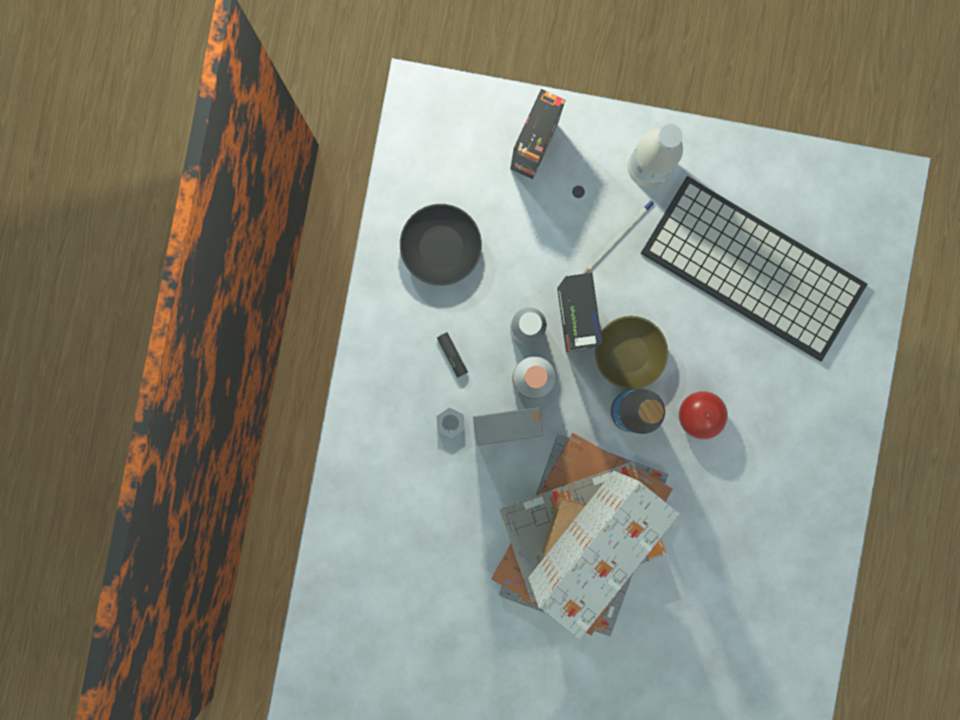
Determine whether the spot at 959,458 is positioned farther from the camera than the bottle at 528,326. yes
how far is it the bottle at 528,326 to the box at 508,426 0.15 metres
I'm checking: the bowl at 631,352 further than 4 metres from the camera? no
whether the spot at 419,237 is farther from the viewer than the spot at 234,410 no
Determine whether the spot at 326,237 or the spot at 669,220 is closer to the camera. the spot at 669,220
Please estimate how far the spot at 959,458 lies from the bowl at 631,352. 1.24 metres
